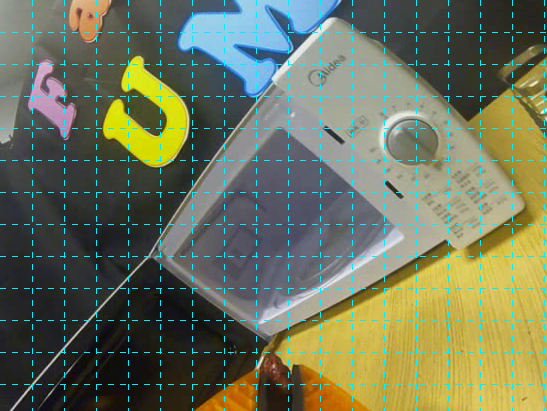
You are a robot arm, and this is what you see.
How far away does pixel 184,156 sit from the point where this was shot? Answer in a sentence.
It's 0.850 m away.
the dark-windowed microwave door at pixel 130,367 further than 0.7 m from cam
No
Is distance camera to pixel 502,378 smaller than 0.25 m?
Yes
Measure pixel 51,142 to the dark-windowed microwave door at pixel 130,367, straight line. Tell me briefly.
Roughly 1.175 m.
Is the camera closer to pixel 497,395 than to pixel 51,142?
Yes
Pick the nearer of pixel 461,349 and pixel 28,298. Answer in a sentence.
That would be pixel 461,349.
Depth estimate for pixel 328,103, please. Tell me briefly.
0.223 m from the camera.
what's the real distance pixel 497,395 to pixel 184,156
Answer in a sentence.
That's roughly 0.856 m.
